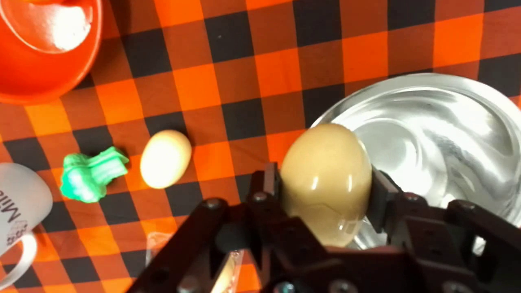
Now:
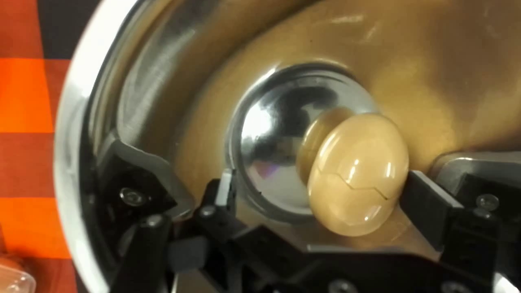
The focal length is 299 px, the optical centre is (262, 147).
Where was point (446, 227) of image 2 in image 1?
on the gripper
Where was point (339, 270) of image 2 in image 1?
on the gripper
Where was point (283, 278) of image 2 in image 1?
on the gripper
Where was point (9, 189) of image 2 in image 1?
hidden
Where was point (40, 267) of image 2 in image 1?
hidden
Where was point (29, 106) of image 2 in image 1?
[223, 165]
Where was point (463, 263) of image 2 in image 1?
on the gripper
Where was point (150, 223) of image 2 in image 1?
on the gripper
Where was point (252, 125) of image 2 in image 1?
hidden
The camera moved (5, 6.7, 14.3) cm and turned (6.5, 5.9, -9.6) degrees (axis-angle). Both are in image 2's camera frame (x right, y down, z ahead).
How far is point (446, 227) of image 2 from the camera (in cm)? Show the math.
Match in image 1: it moves with the camera, so can't triangulate
Depth ≈ 12.4 cm
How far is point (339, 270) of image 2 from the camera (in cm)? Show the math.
Match in image 1: it moves with the camera, so can't triangulate
Depth ≈ 7.9 cm
